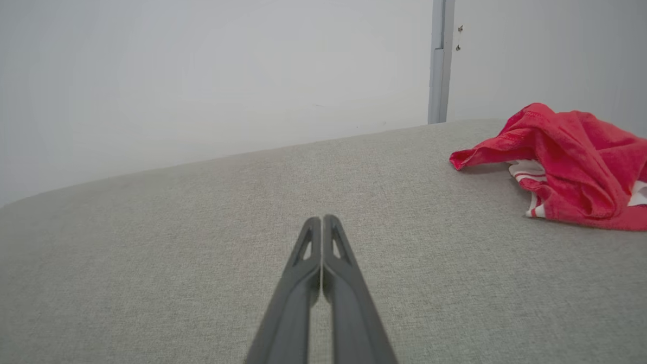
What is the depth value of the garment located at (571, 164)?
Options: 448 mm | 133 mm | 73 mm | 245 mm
245 mm
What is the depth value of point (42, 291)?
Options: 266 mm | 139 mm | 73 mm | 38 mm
266 mm
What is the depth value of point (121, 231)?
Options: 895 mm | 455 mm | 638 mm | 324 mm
324 mm
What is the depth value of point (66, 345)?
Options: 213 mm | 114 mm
213 mm
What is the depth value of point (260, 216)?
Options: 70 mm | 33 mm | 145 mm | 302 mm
302 mm
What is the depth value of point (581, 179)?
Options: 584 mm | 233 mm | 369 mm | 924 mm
233 mm
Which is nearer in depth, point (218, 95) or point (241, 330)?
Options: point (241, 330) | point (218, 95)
point (241, 330)
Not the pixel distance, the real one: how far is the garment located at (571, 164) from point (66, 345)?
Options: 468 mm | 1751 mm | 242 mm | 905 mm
468 mm
